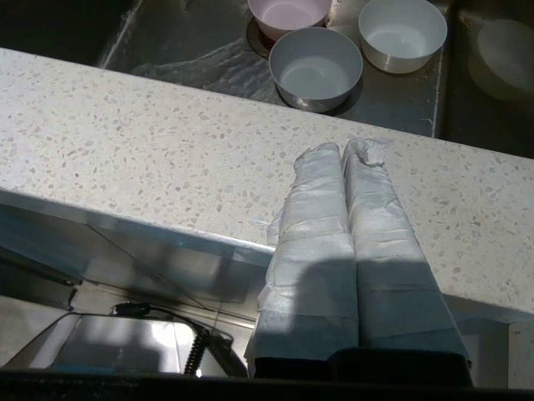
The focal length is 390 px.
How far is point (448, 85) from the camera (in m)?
0.531
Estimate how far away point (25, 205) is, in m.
0.246
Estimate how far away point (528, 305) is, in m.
0.210
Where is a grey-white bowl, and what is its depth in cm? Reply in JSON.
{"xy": [315, 62], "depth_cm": 54.4}
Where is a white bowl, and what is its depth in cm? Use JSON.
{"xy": [402, 25], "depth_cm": 57.2}
